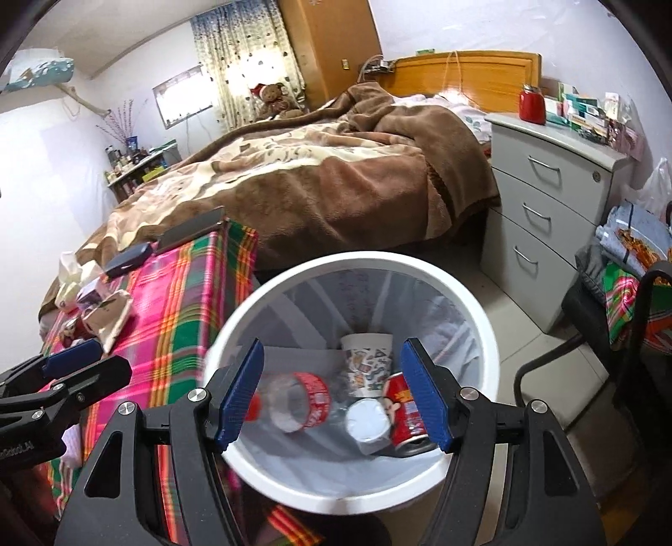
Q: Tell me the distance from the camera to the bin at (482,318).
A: 17.5 centimeters
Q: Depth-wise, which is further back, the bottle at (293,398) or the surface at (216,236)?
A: The surface at (216,236)
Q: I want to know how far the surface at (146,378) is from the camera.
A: 21.3 centimeters
